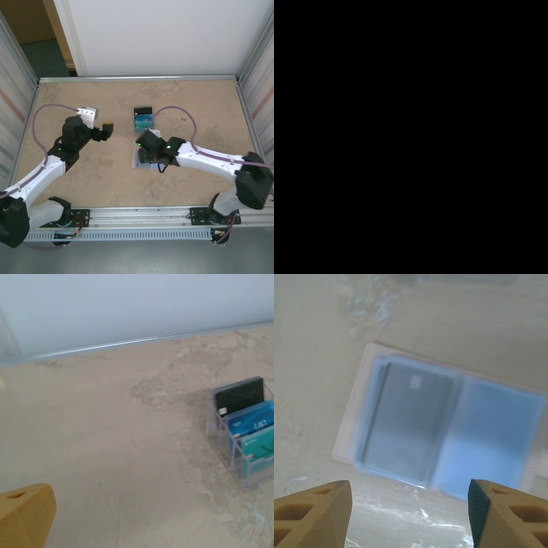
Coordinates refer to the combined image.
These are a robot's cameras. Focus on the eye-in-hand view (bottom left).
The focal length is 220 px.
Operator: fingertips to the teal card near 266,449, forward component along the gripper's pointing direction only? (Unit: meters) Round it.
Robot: 0.18
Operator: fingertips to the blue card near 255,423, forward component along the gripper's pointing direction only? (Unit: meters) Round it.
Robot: 0.20
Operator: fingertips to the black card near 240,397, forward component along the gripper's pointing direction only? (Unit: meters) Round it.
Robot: 0.22
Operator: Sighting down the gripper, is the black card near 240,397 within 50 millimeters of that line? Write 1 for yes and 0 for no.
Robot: 0
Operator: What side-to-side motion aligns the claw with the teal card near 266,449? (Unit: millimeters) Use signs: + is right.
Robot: 139
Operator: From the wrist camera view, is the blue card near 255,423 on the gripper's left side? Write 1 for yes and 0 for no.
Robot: 0
